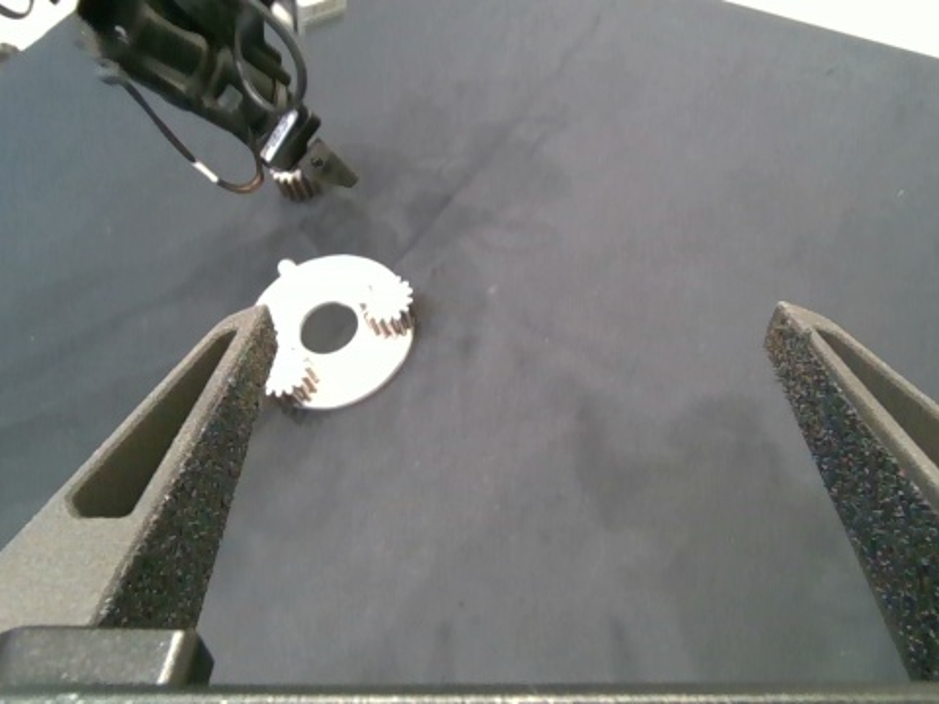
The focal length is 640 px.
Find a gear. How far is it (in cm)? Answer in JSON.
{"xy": [390, 296], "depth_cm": 49.4}
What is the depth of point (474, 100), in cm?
62.2
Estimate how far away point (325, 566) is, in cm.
43.2
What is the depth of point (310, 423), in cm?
48.3
